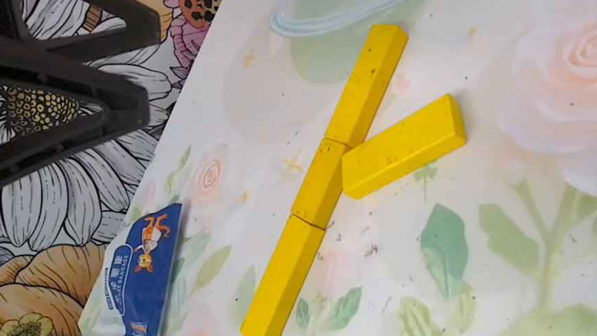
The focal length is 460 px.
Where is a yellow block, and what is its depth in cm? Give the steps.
Pixel: (427, 135)
Edge pixels: (342, 181), (461, 116)
Apparent span = √((461 - 342)² + (181 - 116)²) = 136 px
Actual span ≈ 9.2 cm
Distance from the camera = focal length · actual span / apparent span = 460 · 9.2 / 136 = 31.1 cm
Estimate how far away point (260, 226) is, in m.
0.395
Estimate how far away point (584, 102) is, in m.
0.243
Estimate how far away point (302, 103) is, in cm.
41.5
